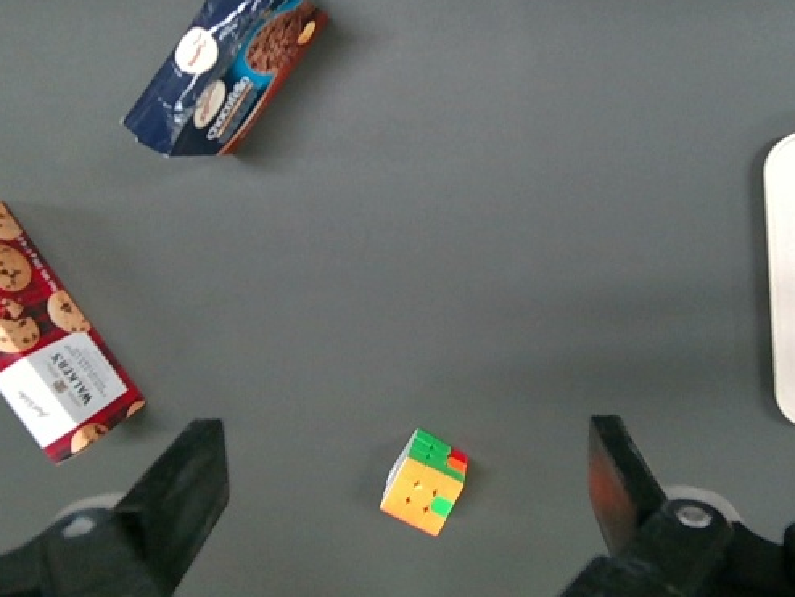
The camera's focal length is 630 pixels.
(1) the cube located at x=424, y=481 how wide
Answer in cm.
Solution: about 6.1 cm
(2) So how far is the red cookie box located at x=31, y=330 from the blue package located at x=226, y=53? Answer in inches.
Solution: about 11.9 in
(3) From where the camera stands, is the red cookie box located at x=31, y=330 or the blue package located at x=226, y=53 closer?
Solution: the blue package
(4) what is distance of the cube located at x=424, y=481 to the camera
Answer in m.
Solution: about 0.520 m
